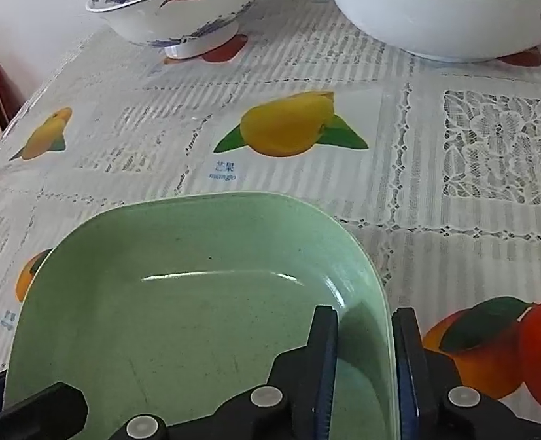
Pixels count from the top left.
<question>Which sits closer to the camera, the point at (x=376, y=188) or the point at (x=99, y=57), in this frame? Tell me briefly.</question>
<answer>Should be the point at (x=376, y=188).</answer>
<question>Length of the straight line joining the point at (x=190, y=1) and the point at (x=502, y=303)? Give it in cm. Answer in a sentence.</question>
<answer>They're about 28.2 centimetres apart.</answer>
<question>If I'm looking through this camera, how far away is the point at (x=190, y=1)? Give it in cm. Tell me briefly.</question>
<answer>Approximately 26.7 centimetres.</answer>
<question>Quick one: the point at (x=471, y=84) nearer the lens than the point at (x=173, y=267)? (Y/N)</question>
<answer>N</answer>
<question>Estimate how far from the lens the point at (x=228, y=387) is. Give it in cm. Tell me briefly.</question>
<answer>Depth: 13.0 centimetres.</answer>
<question>what is distance of the point at (x=502, y=303) to the camera
Give it in cm. Tell me briefly.</question>
<answer>Looks like 14.4 centimetres.</answer>
<question>What's the distance between the point at (x=99, y=57) and the point at (x=376, y=188)? Give it in cm. Tell me briefly.</question>
<answer>Estimated: 37.1 centimetres.</answer>
